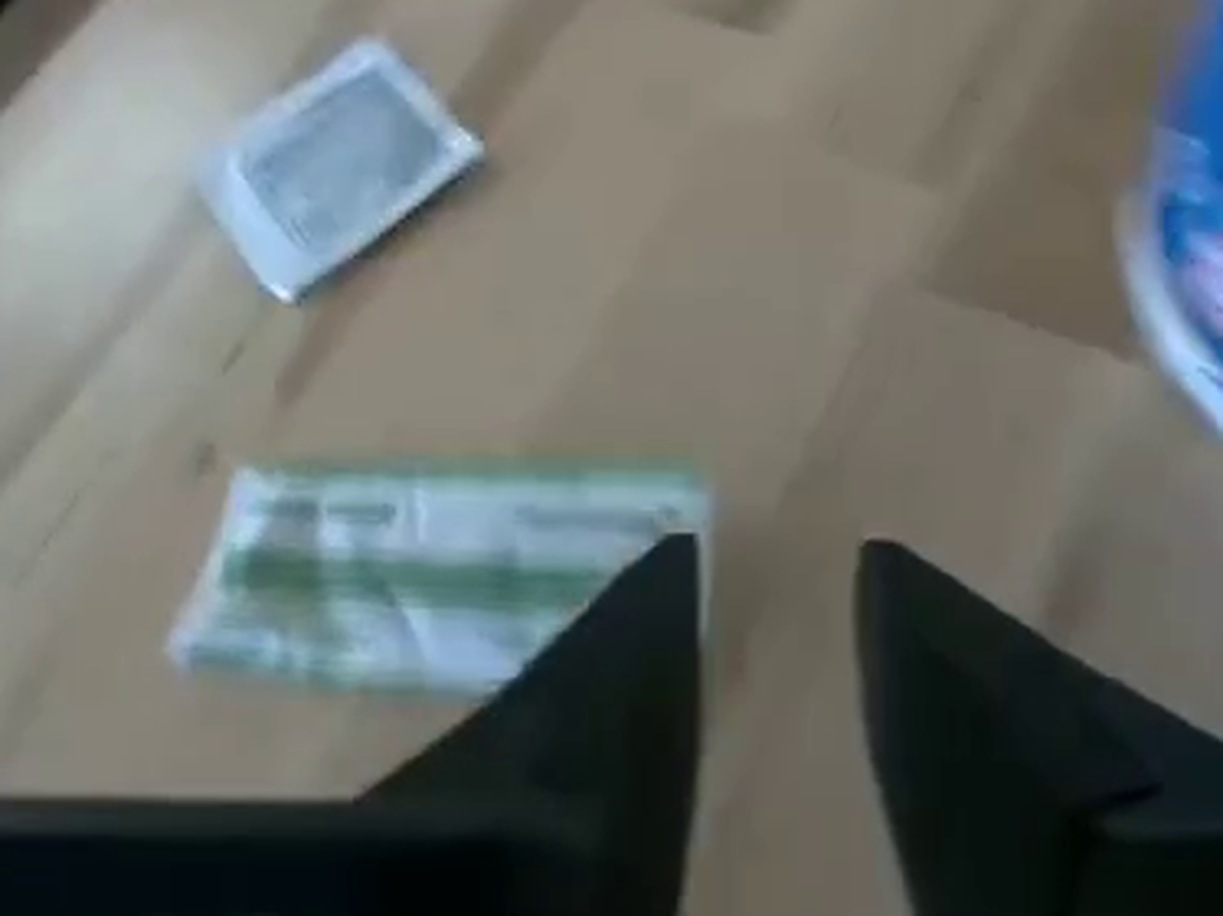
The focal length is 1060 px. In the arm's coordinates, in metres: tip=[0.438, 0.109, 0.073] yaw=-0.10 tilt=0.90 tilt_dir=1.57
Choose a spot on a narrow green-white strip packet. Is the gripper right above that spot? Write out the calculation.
Narrow green-white strip packet: at (400, 577)
Spot straight below the gripper: (821, 760)
Offset right in the image ≈ -0.074 m
Offset up in the image ≈ 0.034 m
Image right, in the arm's axes = (cos(yaw), sin(yaw)) = (cos(-0.10), sin(-0.10)) = (0.995, -0.100)
Image up, in the arm's axes = (-sin(yaw), cos(yaw)) = (0.100, 0.995)
Move = offset right × image right + offset up × image up = -0.074 × (0.995, -0.100) + 0.034 × (0.100, 0.995) = (-0.070, 0.041) m
New position = tip + move = (0.438, 0.109) + (-0.070, 0.041) = (0.368, 0.150) m
Distance to move = √((-0.070)² + 0.041²) = 0.081 m
Lined up (within 0.02 m)? 0.081 ≥ 0.02, so no
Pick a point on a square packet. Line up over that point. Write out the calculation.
Square packet: at (354, 145)
Spot straight below the gripper: (821, 760)
Offset right in the image ≈ -0.095 m
Offset up in the image ≈ 0.132 m
Image right, in the arm's axes = (cos(yaw), sin(yaw)) = (cos(-0.10), sin(-0.10)) = (0.995, -0.100)
Image up, in the arm's axes = (-sin(yaw), cos(yaw)) = (0.100, 0.995)
Move = offset right × image right + offset up × image up = -0.095 × (0.995, -0.100) + 0.132 × (0.100, 0.995) = (-0.081, 0.141) m
New position = tip + move = (0.438, 0.109) + (-0.081, 0.141) = (0.357, 0.250) m
Distance to move = √((-0.081)² + 0.141²) = 0.163 m
Lined up already (within 0.02 m)? 0.163 ≥ 0.02, so no
